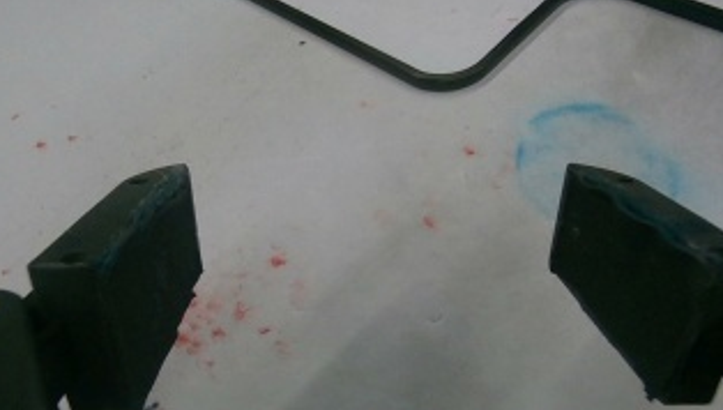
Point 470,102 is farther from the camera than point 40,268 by 4.0 inches.
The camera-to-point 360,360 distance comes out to 5.0 inches.
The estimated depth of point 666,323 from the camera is 3.0 inches.
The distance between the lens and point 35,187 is 6.8 inches.
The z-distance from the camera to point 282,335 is 5.2 inches.
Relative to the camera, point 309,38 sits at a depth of 7.9 inches.
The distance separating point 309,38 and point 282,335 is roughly 4.8 inches.
